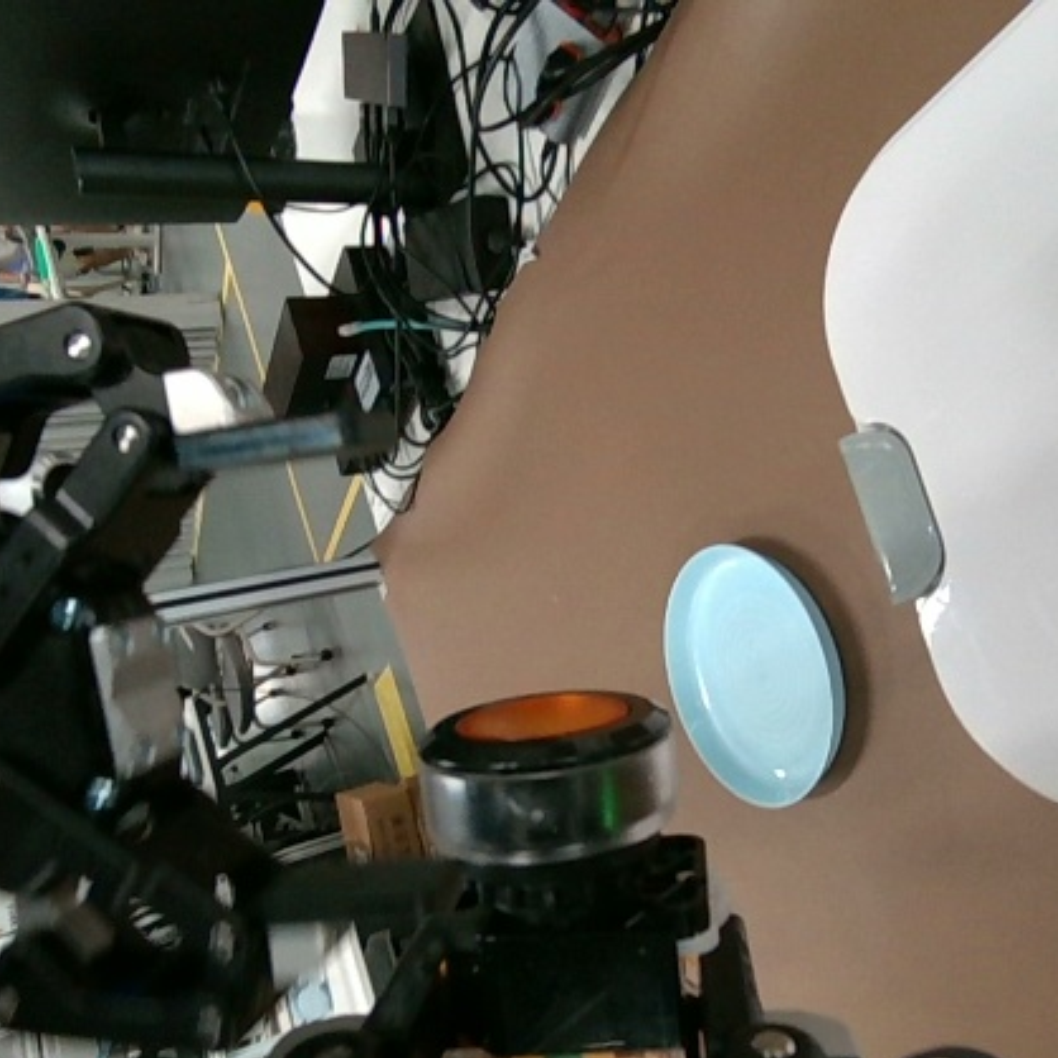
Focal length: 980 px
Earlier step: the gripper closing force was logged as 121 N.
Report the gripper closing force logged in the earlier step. 121 N
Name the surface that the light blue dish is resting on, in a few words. On the brown tabletop
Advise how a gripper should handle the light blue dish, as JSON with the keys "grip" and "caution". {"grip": "Pinch the rim gently from one side and keep the dish level while lifting", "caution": "Use light force, as the dish may be breakable or slippery"}
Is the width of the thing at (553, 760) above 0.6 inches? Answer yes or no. yes
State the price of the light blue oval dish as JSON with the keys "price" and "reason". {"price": null, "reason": "The photo can't show what the dish cost."}
